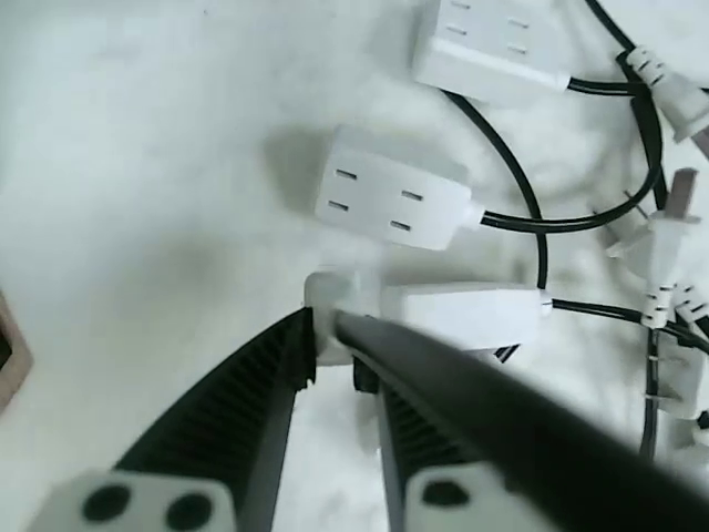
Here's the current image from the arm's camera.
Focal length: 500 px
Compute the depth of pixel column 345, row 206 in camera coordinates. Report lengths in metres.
0.164 metres
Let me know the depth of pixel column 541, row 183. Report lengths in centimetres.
19.7 centimetres
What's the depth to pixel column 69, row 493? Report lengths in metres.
0.071 metres
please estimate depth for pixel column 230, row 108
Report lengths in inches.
7.2 inches
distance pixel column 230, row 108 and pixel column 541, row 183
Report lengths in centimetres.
12.1 centimetres
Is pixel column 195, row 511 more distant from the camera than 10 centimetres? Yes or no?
no
